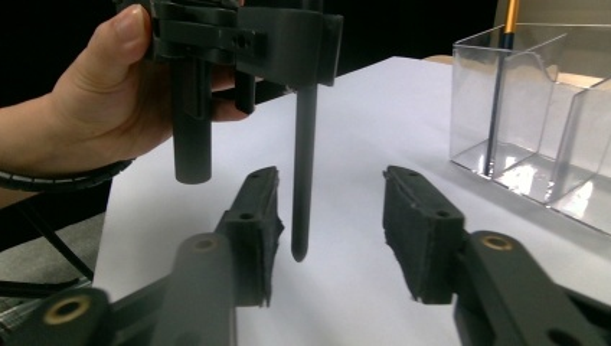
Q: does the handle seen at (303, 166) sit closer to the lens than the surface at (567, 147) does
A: Yes.
